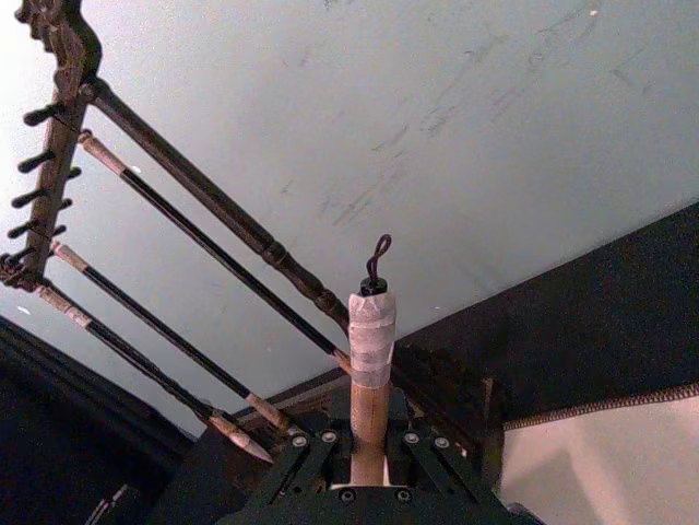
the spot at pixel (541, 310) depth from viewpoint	35.9 cm
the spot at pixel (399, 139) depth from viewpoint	36.3 cm
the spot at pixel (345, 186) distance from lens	41.2 cm
